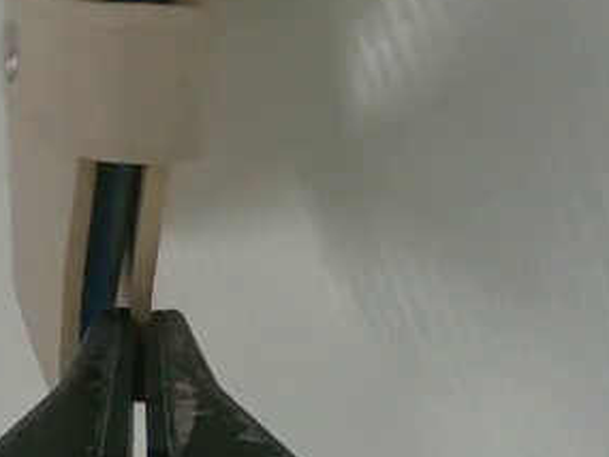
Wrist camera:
The camera sees point (189, 259) at a depth of 20 centimetres.
Looking at point (552, 105) and point (18, 400), the one further back is point (18, 400).
From point (490, 338) to point (338, 216) it is 4 centimetres.
The photo places point (338, 216) at a depth of 19 centimetres.
